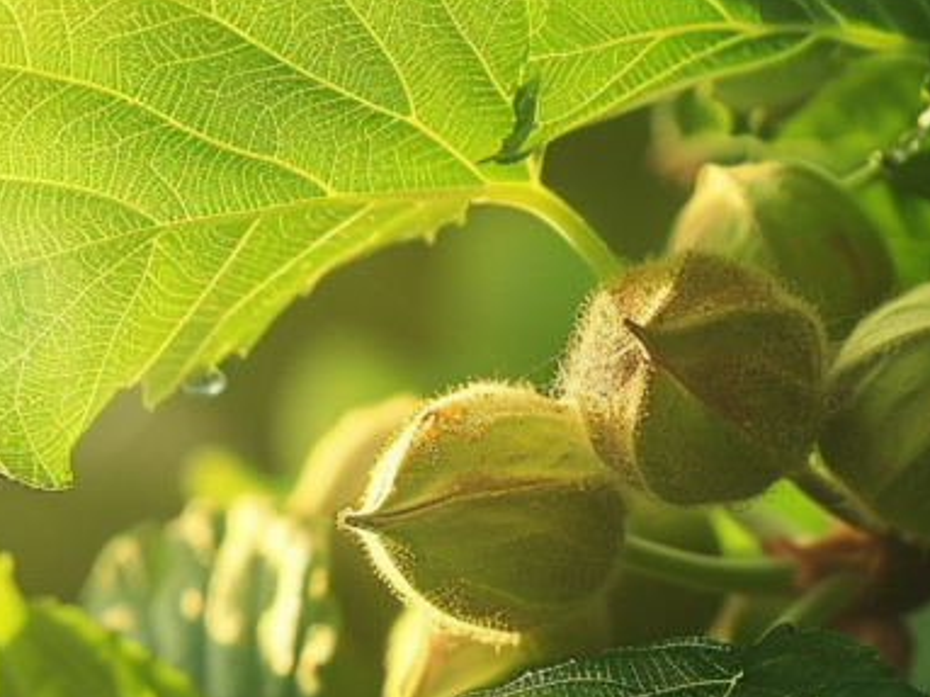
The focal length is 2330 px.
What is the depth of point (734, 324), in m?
0.164
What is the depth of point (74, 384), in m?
0.175
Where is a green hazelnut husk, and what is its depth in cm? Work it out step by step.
Pixel: (494, 513)
Edge pixels: (370, 482), (620, 545)
Size in the image = sqrt((620 - 370)^2 + (545 - 482)^2) = 258 px
Real size ≈ 1.9 cm
Distance = focal length * real size / size in the image = 2330 * 1.9 / 258 = 17.2 cm
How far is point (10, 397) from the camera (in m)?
0.172
